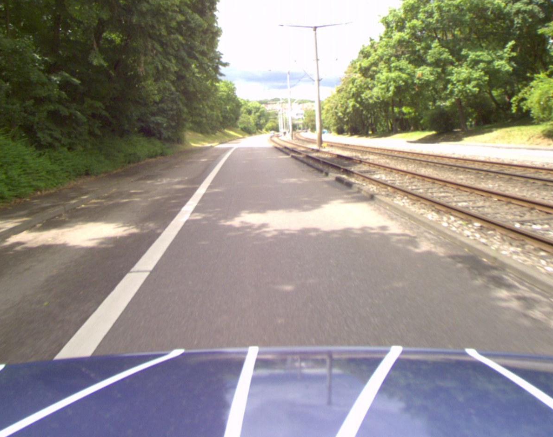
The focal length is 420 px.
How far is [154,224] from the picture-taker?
8.06 meters

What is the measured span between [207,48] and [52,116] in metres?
8.35

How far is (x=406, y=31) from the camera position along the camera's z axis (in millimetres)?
33182

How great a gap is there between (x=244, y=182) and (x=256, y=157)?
38.2ft

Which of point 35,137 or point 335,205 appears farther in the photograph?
point 35,137

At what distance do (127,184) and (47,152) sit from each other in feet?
8.67

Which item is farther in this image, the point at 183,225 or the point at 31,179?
the point at 31,179

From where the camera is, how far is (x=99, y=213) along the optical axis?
30.6 feet

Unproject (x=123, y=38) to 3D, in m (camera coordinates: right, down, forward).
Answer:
(-7.31, -8.42, 18.47)

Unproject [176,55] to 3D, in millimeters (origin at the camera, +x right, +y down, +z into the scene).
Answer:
(-3658, -5803, 14283)

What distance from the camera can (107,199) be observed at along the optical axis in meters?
11.1

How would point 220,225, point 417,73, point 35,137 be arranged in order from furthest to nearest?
point 417,73 > point 35,137 > point 220,225

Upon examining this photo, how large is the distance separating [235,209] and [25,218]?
420cm

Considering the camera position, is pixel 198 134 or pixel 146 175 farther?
pixel 198 134

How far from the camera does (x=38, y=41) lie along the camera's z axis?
1257cm

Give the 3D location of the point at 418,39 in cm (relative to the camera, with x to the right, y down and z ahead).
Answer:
(1154, -1451, 3317)

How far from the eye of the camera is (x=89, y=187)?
13.0 m

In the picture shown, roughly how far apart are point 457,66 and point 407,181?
23.9 metres

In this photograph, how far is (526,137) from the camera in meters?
26.9

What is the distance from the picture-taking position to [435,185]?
1160cm

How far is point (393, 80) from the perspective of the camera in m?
33.6

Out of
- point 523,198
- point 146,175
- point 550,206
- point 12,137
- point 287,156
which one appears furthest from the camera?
point 287,156

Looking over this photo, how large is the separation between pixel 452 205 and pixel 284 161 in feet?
42.1
